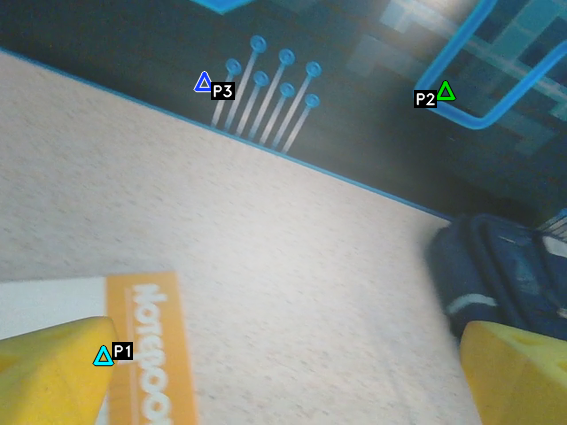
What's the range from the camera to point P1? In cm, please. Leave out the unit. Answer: 8.8
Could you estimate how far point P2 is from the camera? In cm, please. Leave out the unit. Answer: 44.2
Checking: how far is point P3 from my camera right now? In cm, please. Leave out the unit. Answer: 44.3
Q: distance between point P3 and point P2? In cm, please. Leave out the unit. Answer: 31.2
